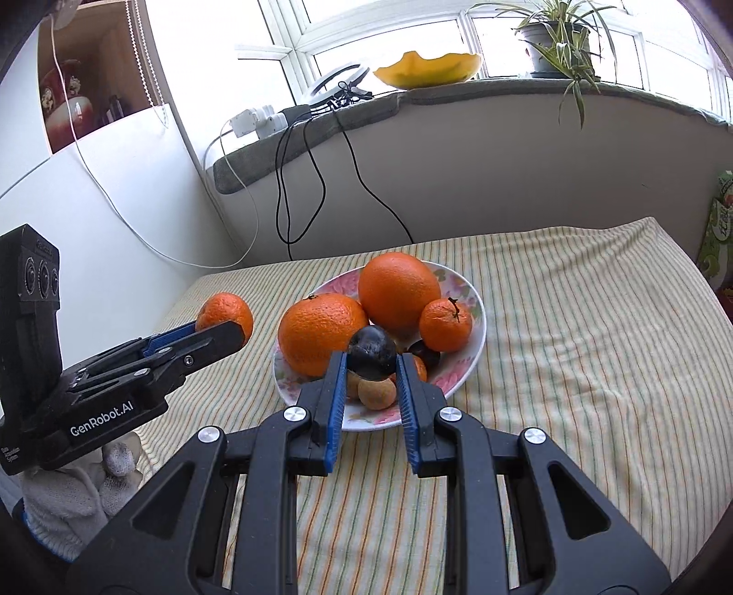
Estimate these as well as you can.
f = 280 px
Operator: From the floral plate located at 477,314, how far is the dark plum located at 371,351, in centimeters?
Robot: 11.5 cm
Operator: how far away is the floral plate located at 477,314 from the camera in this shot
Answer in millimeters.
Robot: 199 mm
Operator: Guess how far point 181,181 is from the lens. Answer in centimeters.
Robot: 47.7 cm
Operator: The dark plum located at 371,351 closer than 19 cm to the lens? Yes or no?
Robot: yes
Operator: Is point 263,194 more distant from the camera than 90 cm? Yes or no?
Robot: no
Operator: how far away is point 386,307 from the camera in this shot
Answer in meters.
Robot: 0.208 m
